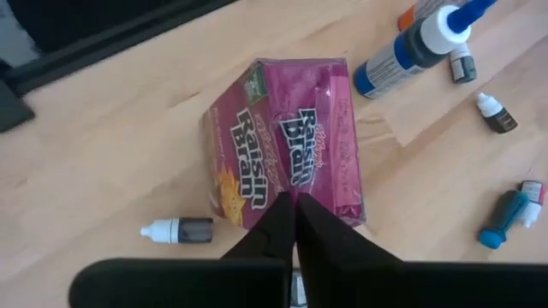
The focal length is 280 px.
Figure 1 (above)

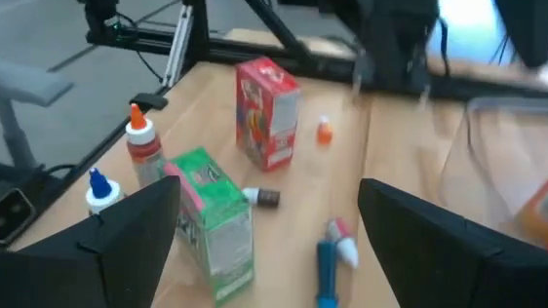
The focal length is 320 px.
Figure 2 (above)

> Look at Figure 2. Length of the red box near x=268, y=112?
13.5 cm
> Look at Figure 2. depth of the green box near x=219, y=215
20.6 cm
